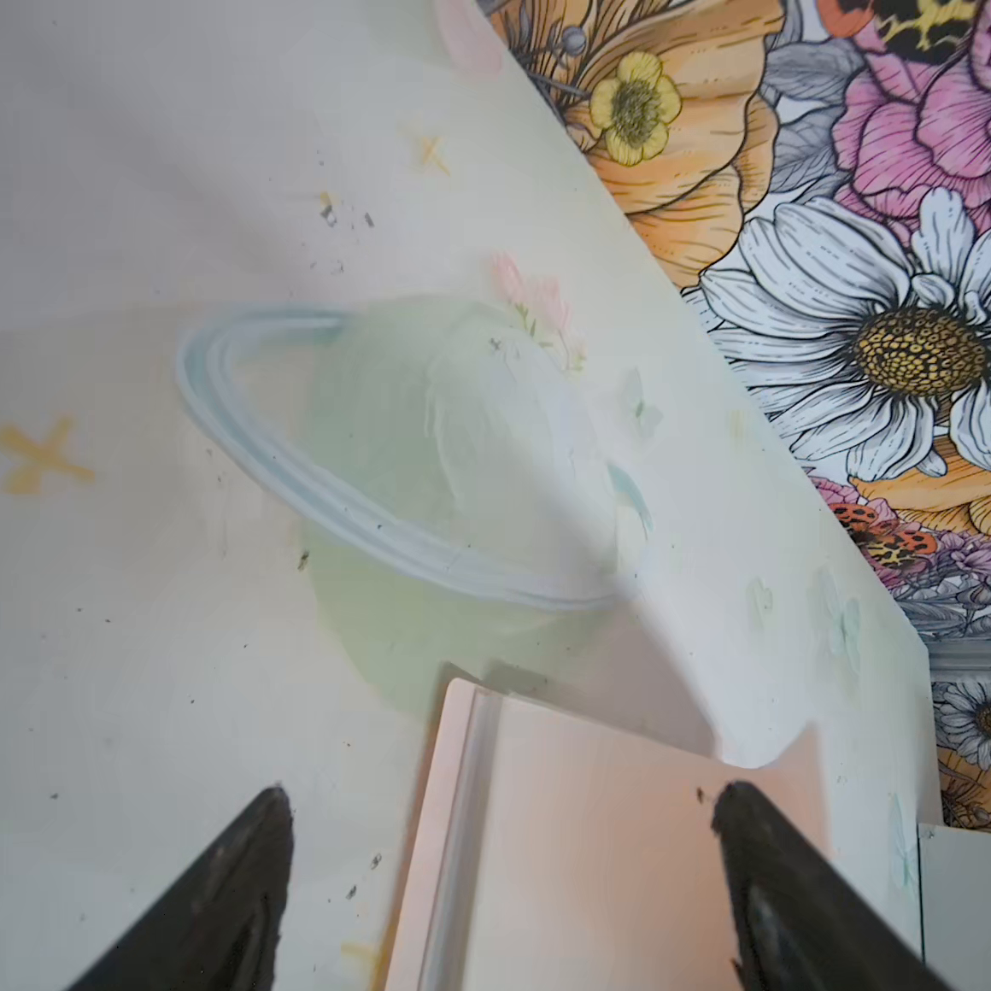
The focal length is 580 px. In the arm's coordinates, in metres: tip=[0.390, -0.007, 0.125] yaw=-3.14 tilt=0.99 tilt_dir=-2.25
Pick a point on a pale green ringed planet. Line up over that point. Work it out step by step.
Pale green ringed planet: at (440, 463)
Spot straight below the gripper: (253, 739)
Offset right in the picture ≈ 0.070 m
Offset up in the picture ≈ 0.099 m
Picture right, in the arm's axes = (cos(yaw), sin(yaw)) = (cos(-3.14), sin(-3.14)) = (-1.000, -0.002)
Picture up, in the arm's axes = (-sin(yaw), cos(yaw)) = (0.002, -1.000)
Move = offset right * picture right + offset up * picture up = 0.070 * (-1.000, -0.002) + 0.099 * (0.002, -1.000) = (-0.070, -0.099) m
Target = tip + move = (0.390, -0.007) + (-0.070, -0.099) = (0.320, -0.106) m
Length of the move = sqrt((-0.070)^2 + (-0.099)^2) = 0.121 m
Lined up before the move (within 0.02 m)? 0.121 >= 0.02, so no
